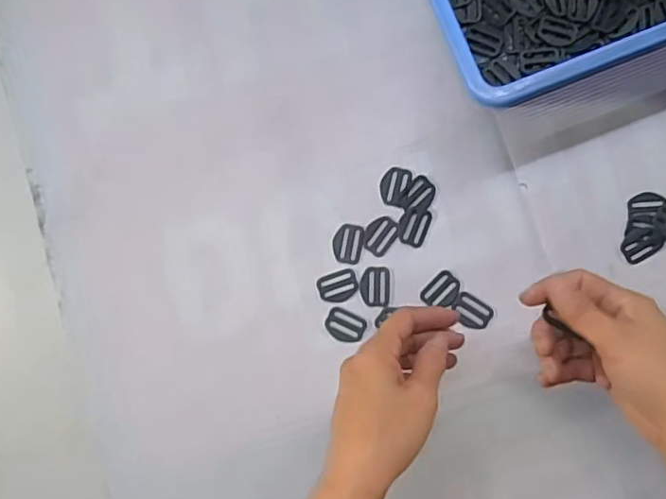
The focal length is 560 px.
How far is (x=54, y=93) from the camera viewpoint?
1.712 ft

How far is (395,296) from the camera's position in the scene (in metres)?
0.457

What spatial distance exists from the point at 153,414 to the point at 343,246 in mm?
206

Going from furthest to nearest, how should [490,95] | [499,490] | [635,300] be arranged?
[499,490] > [490,95] > [635,300]

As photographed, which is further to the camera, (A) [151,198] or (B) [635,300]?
(A) [151,198]

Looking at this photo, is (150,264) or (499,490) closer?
(499,490)

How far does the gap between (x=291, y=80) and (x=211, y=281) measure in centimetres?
18.3

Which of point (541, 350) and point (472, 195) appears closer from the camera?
point (541, 350)

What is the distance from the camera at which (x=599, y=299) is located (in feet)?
1.052

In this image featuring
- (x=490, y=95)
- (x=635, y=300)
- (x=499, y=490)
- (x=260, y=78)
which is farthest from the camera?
(x=260, y=78)

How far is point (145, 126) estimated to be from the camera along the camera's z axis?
51.3cm

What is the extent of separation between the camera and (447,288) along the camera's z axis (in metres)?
0.449

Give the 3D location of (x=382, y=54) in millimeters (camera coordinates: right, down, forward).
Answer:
(45, -166, 478)

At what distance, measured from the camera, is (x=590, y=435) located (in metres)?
0.412

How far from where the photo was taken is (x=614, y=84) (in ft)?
1.424

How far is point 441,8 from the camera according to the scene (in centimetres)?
37.1

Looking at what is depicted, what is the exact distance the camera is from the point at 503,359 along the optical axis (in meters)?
0.438

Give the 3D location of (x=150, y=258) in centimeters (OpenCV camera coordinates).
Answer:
(-14.8, 0.8, 50.7)

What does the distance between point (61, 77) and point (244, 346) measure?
0.902 feet

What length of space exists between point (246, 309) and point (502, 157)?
0.247 meters

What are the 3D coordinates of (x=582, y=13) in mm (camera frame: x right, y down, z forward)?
(204, -193, 434)

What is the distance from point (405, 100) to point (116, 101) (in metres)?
0.245

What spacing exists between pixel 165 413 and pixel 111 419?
43mm
